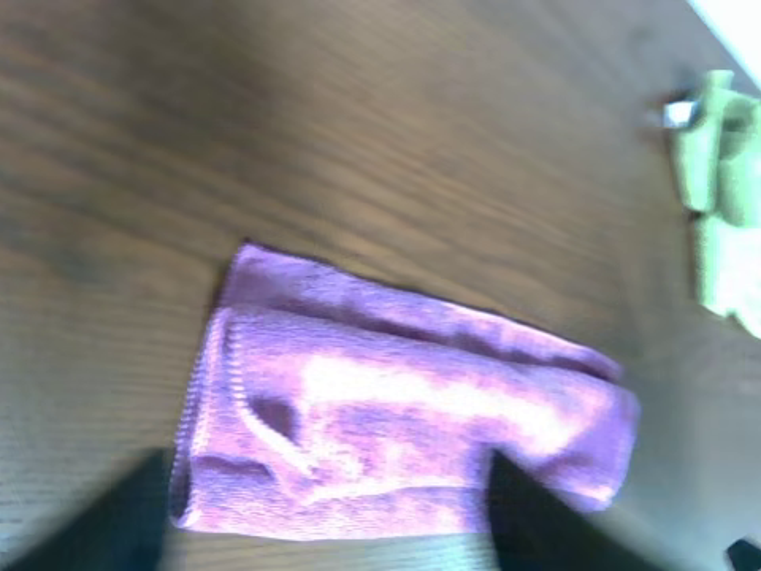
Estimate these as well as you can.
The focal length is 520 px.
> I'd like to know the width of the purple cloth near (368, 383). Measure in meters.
~0.120 m
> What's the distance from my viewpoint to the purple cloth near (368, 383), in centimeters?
~22.7 cm
